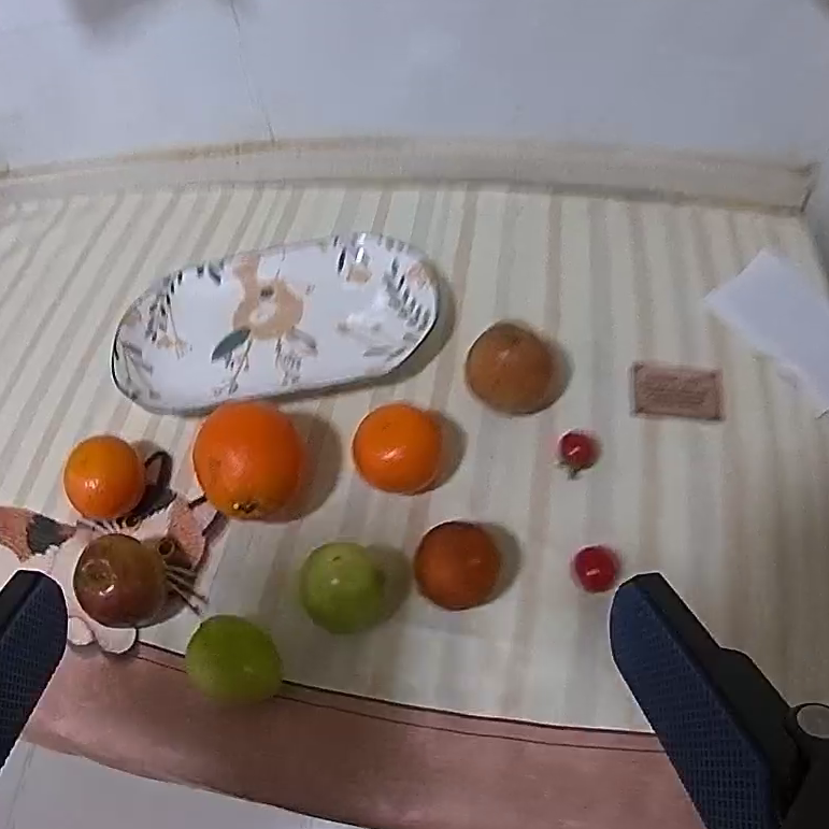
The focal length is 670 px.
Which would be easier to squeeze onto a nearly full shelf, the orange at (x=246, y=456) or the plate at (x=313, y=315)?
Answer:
the orange
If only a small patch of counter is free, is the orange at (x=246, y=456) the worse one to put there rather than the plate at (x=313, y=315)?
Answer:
no
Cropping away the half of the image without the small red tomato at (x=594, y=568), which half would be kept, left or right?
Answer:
right
